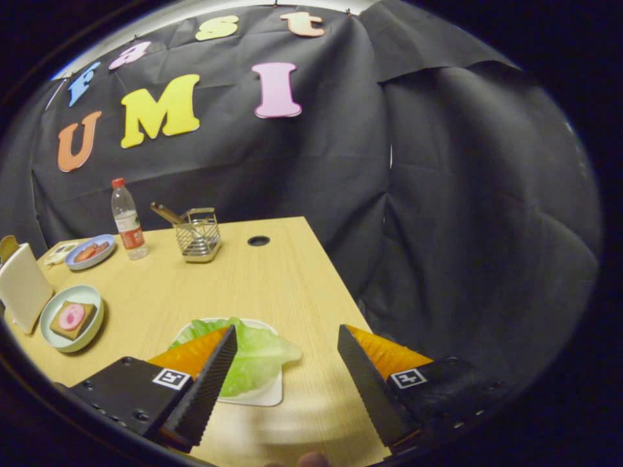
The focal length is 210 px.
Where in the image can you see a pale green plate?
[54,337]

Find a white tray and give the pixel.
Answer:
[265, 394]

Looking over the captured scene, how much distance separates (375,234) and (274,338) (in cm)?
76.0

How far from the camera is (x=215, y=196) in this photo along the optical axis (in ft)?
2.328

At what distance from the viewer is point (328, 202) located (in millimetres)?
825

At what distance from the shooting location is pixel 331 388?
15.8 cm

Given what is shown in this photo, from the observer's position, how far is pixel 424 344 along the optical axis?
0.628 m

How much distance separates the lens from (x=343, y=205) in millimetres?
836

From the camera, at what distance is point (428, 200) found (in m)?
0.600

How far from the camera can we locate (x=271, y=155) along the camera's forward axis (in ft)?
2.311

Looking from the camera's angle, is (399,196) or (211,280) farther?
(399,196)

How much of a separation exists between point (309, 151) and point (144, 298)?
73.5cm

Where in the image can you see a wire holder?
(198, 235)

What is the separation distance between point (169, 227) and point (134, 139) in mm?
473

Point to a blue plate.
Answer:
[98, 258]

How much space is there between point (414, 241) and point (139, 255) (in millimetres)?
875

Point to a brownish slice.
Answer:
(7, 246)

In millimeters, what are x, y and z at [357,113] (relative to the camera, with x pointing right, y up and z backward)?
(193, 531, -670)

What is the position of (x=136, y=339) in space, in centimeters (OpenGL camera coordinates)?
(-25.2, -18.1, -18.2)

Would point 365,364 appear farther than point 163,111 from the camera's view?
No

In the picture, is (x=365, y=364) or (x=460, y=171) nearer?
(x=365, y=364)

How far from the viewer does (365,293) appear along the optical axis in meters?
1.028

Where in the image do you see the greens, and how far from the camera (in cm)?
(252, 353), 18.5 cm
